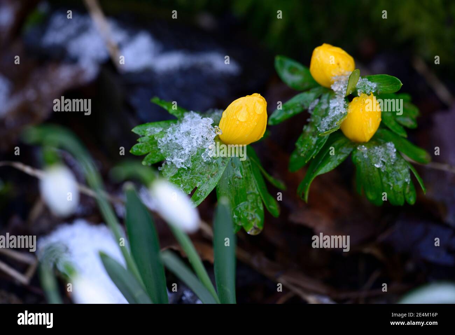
<question>How far do you reckon the green leaf located at column 145, row 246 is from the yellow flower bud located at column 244, row 120?</question>
<answer>5.1cm</answer>
<question>What width must the gripper clear to close on the yellow flower bud located at column 244, row 120?</question>
<answer>1.4cm</answer>
<question>I'm curious how wide the green leaf located at column 145, row 246 is.</question>
<answer>0.9cm</answer>
<question>Camera-to-green leaf located at column 145, row 246 range?</question>
<answer>20.1cm</answer>
